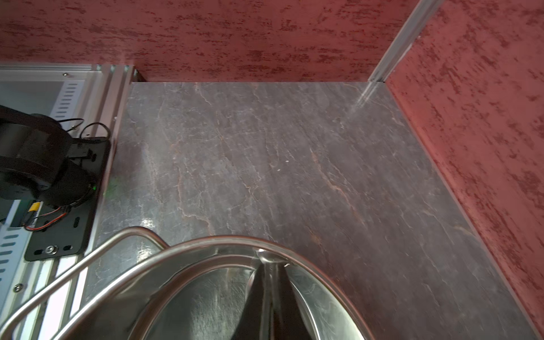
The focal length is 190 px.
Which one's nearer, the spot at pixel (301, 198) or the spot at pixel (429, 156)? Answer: The spot at pixel (301, 198) is closer to the camera.
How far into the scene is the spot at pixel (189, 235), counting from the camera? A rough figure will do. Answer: I'd estimate 32 cm.
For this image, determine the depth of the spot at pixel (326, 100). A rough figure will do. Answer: I'd say 52 cm.
